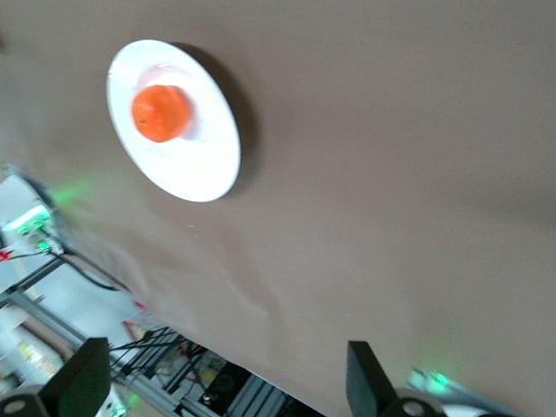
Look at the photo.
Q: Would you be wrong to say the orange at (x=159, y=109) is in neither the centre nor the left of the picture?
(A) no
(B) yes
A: B
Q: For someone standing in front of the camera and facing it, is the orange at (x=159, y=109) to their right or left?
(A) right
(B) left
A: A
